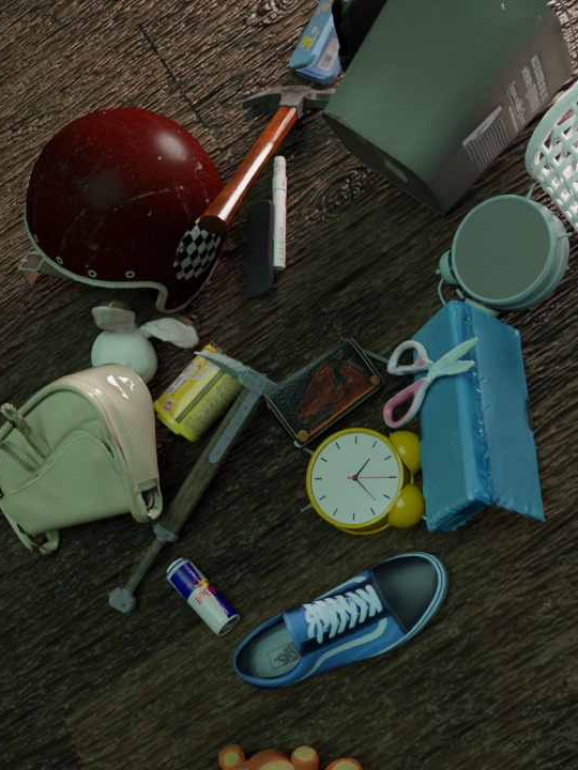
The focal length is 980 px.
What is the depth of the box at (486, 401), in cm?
102.4
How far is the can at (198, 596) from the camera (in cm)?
108.7
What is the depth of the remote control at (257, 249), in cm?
118.5
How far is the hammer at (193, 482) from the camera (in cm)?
110.5
